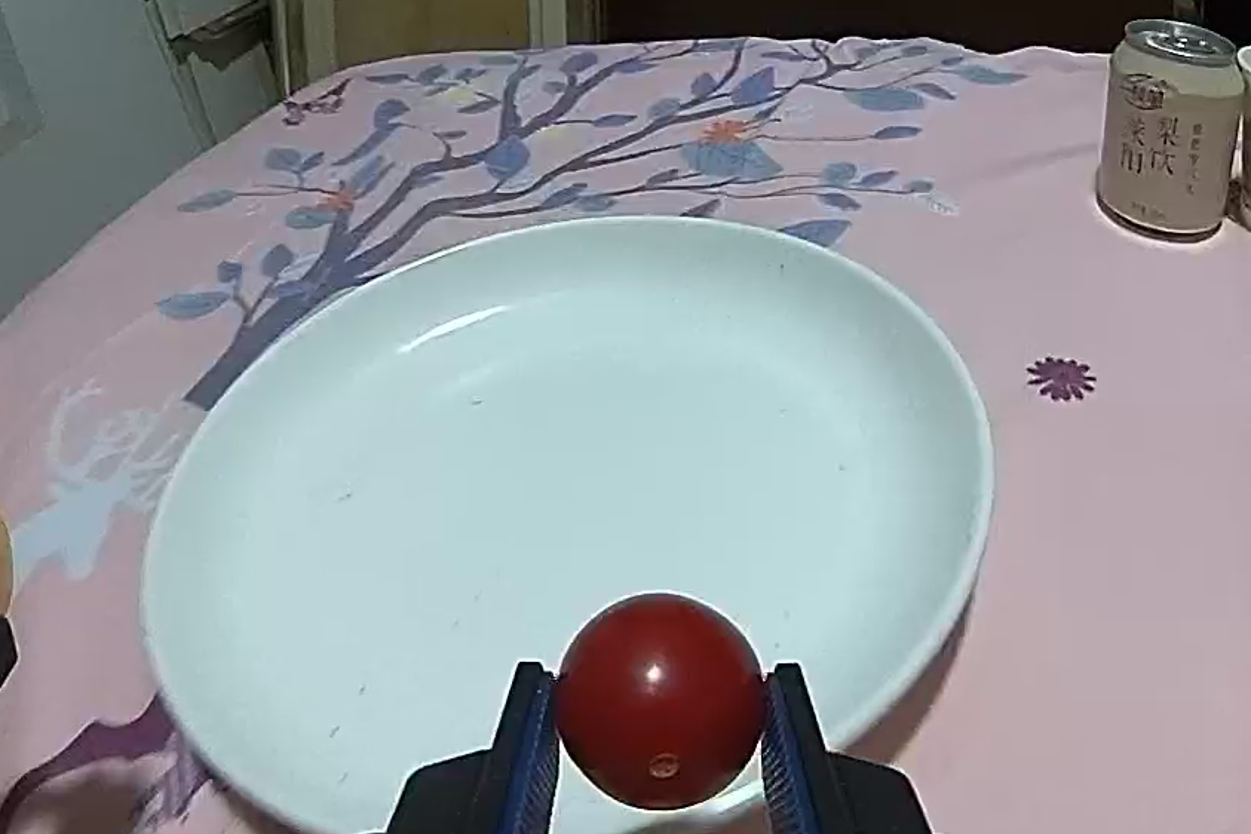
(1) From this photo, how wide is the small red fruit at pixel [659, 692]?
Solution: 28 millimetres
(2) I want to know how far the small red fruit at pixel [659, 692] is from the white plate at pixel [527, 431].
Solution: 213 millimetres
